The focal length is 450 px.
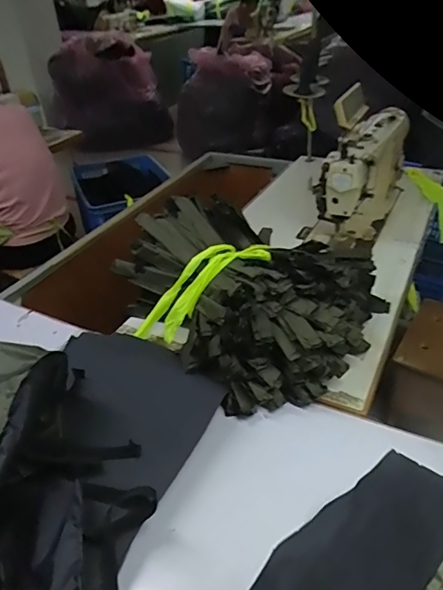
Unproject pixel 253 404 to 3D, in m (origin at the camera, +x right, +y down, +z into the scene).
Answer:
(0.054, 0.186, 0.772)

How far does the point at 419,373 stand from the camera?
4.180ft

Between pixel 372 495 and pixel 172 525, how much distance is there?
369 millimetres

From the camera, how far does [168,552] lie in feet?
2.116

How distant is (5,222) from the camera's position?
5.393 feet

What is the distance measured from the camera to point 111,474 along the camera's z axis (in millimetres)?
653

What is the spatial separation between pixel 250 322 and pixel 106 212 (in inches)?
47.02

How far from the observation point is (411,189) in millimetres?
1439

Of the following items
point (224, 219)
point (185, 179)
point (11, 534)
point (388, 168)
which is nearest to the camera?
point (11, 534)

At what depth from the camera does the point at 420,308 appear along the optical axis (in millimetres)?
1476

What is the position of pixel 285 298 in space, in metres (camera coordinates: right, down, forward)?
(0.109, 0.006, 0.781)

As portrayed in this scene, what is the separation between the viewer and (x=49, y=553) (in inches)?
21.48

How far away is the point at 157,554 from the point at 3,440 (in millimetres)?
265

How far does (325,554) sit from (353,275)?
22.22 inches

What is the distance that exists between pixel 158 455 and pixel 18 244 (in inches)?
50.16

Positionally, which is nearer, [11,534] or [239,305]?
[11,534]

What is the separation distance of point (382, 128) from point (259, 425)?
0.964 meters

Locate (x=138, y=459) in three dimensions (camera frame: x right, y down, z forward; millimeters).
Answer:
(-124, 247, 679)

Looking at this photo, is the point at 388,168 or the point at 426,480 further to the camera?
the point at 388,168

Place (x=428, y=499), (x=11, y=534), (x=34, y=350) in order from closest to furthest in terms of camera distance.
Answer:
(x=428, y=499), (x=11, y=534), (x=34, y=350)

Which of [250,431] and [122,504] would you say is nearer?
[122,504]

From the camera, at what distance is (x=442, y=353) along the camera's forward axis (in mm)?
1320

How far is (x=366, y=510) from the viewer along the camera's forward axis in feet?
1.270
